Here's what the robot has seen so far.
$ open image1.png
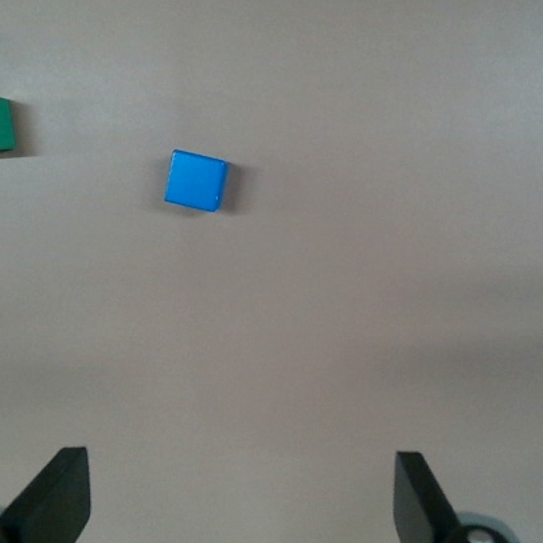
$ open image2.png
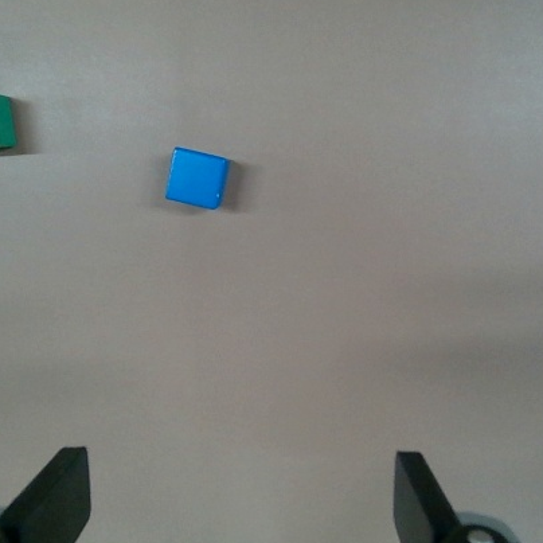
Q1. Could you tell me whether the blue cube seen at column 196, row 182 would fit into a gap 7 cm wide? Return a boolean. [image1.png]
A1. true

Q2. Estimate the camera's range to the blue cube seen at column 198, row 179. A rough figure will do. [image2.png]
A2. approximately 49 cm

